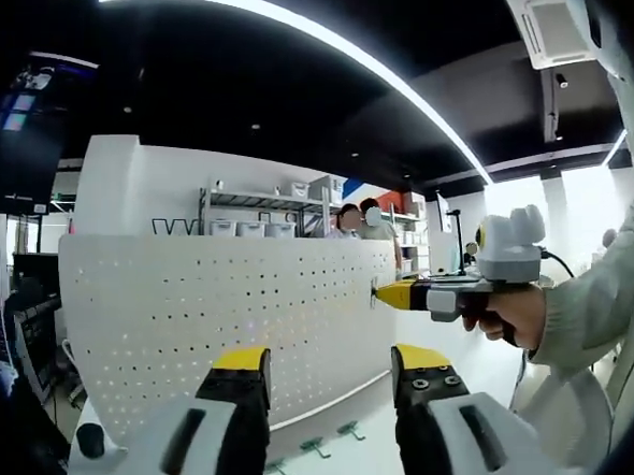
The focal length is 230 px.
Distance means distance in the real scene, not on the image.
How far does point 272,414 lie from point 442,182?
5797mm

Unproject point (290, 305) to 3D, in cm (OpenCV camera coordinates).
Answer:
(-4.7, 11.9, 38.4)

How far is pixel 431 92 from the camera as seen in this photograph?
2.15 metres

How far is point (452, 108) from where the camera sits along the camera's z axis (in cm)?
234.7

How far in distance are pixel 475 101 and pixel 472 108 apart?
0.483ft

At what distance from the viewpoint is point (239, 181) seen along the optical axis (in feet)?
9.57

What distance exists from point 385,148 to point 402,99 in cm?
120.9

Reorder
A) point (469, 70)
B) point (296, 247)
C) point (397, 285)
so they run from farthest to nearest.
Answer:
1. point (469, 70)
2. point (296, 247)
3. point (397, 285)

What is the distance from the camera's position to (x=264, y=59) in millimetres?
1673

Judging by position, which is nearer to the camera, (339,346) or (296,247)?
(296,247)

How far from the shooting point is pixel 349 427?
1.026ft

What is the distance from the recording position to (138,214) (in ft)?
6.80

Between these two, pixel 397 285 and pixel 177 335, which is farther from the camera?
pixel 177 335

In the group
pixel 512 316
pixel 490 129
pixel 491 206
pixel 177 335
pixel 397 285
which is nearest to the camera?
pixel 512 316

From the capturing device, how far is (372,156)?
370.4cm

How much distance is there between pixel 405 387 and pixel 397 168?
4.61 metres

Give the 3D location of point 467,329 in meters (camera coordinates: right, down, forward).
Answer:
(0.160, 0.098, 0.189)

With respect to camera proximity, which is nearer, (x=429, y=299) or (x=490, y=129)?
(x=429, y=299)

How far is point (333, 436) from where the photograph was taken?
29.3 centimetres

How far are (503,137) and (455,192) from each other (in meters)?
2.41

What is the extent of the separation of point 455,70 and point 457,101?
2.012 feet

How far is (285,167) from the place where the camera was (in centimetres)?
338.5

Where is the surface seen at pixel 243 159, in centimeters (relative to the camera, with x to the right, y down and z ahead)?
(-105.1, -110.2, 297.8)
